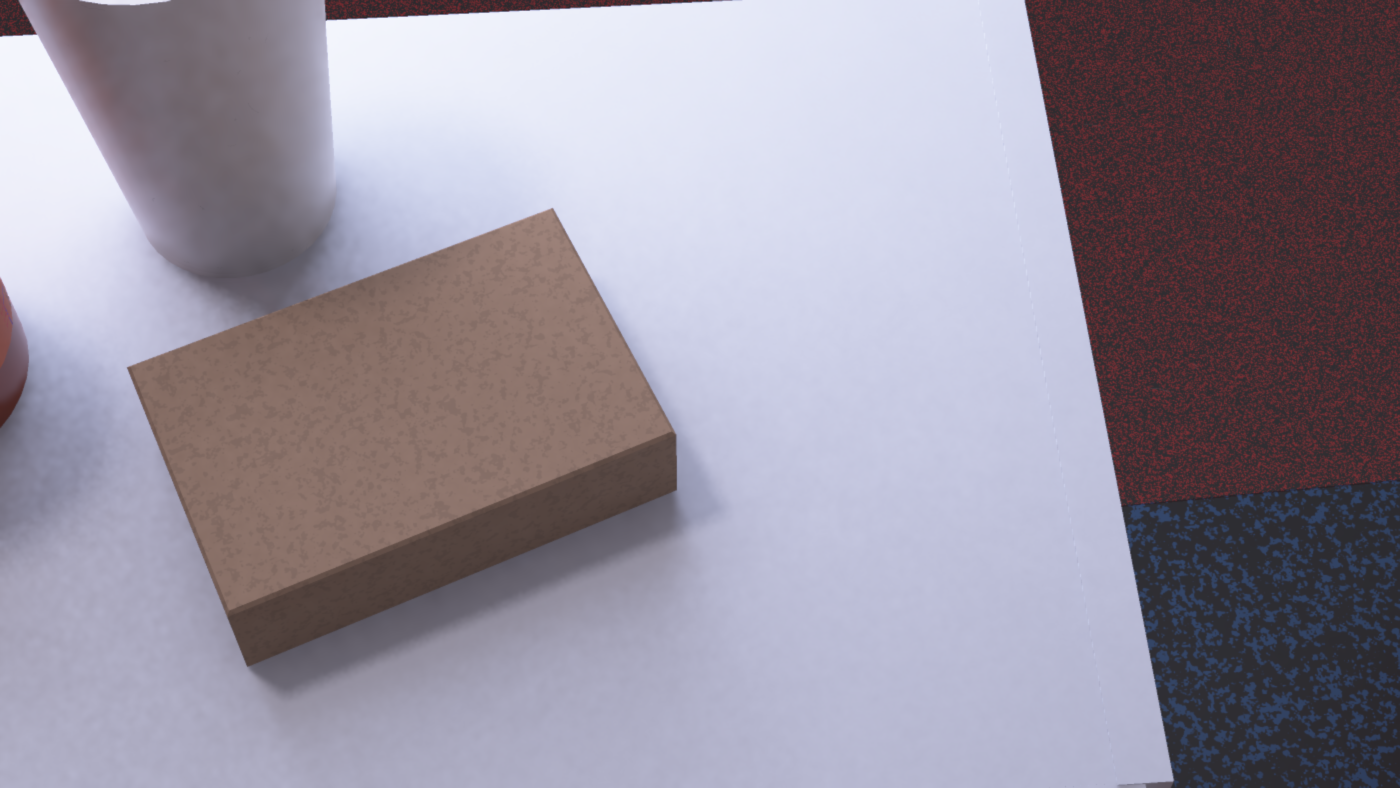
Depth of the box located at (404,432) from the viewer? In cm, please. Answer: 47.3
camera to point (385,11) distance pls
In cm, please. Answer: 238.0
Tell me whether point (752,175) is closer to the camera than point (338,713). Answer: no
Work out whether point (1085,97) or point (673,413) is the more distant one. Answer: point (1085,97)
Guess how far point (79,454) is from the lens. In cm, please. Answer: 50.0
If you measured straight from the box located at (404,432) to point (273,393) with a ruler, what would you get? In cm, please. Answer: 3.0
